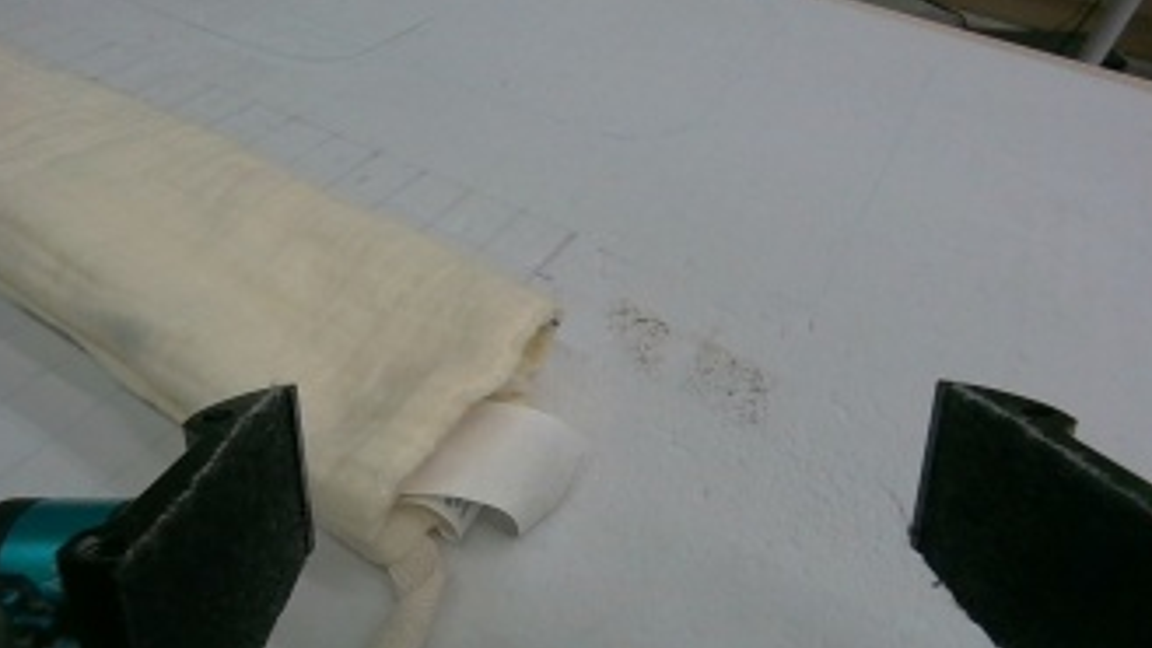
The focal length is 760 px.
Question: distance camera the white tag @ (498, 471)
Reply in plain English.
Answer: The camera is separated from the white tag @ (498, 471) by 16.1 cm.

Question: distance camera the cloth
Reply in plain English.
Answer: The camera is separated from the cloth by 18.3 cm.

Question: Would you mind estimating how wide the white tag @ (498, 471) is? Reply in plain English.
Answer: The estimated width of the white tag @ (498, 471) is 3.6 cm.

